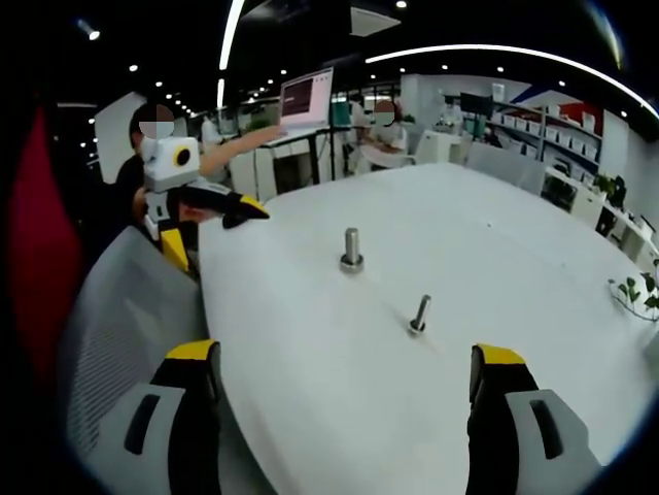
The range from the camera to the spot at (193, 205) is 10.1 in.
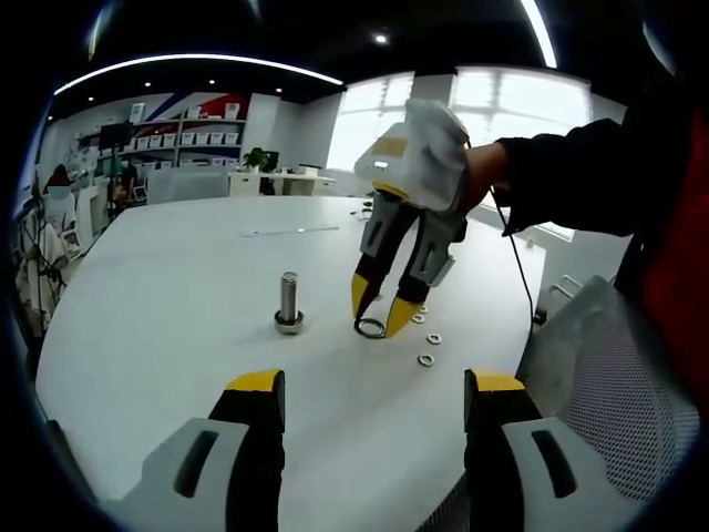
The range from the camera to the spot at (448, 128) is 4.6 in.
